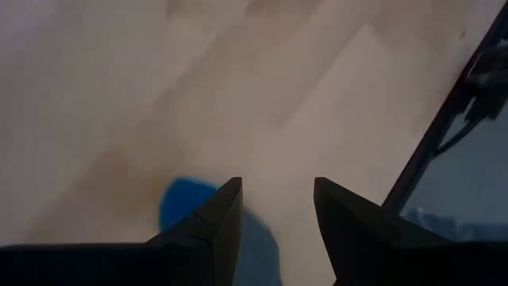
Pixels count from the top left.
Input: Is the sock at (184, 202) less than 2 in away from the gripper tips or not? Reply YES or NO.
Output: NO
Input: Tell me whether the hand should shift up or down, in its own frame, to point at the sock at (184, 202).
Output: down
